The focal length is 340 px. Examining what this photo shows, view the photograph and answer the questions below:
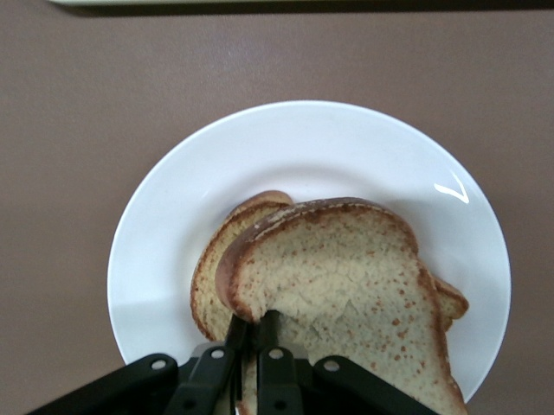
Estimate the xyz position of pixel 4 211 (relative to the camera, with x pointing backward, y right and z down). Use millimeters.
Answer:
(-221, -182, 2)

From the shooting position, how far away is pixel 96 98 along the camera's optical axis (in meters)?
0.204

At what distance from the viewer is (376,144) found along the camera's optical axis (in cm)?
17.4

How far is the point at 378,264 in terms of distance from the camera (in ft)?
0.506

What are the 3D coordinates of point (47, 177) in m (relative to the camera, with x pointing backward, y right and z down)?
(-0.215, -0.150, -0.020)

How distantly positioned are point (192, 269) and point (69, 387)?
147mm

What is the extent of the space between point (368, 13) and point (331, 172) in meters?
0.093

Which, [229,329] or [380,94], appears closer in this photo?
[229,329]

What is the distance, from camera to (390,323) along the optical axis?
0.505ft

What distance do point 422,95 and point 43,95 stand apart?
23.0 cm

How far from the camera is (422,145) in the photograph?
0.554ft

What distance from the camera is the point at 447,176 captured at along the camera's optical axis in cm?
17.2

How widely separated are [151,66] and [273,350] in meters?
0.174

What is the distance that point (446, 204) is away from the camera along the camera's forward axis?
0.177 m

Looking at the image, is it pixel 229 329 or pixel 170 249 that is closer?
pixel 229 329

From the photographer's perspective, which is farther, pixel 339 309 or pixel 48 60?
pixel 48 60

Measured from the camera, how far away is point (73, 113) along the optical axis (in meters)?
0.206

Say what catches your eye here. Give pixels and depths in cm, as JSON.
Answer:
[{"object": "plate", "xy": [363, 156], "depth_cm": 17.8}]
